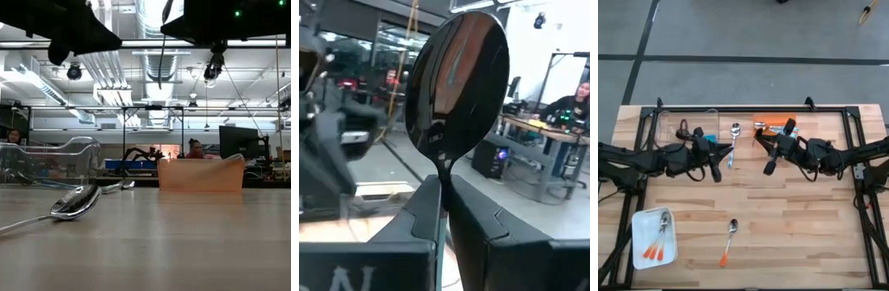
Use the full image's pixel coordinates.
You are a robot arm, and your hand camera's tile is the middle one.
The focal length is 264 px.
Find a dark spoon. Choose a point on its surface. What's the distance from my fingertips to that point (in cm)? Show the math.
Where the fingertips would meet: at (449, 188), depth ≈ 10.9 cm
Dark spoon: at (458, 81), depth ≈ 10.2 cm
Forward = object depth - fingertip depth = 10.2 - 10.9 = -0.7 cm
Right of the fingertips ≈ 0.3 cm
Down from the fingertips ≈ -4.3 cm
Total distance = sqrt(forward^2 + right^2 + down^2) = sqrt((-0.7)^2 + 0.3^2 + (-4.3)^2) = 4.4 cm
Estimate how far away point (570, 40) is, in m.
4.97
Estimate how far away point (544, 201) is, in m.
3.15
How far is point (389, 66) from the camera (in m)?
4.45
